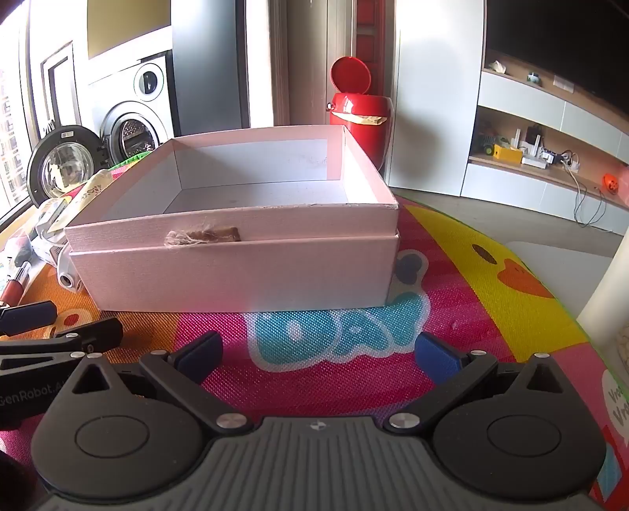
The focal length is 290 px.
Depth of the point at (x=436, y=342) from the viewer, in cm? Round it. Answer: 11cm
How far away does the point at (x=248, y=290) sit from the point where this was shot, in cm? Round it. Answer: 16cm
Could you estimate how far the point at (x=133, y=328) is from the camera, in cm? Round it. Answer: 16cm
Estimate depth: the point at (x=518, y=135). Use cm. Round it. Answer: 143cm
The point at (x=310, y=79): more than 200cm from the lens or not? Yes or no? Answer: no
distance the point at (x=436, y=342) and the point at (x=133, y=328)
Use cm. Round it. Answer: 17cm
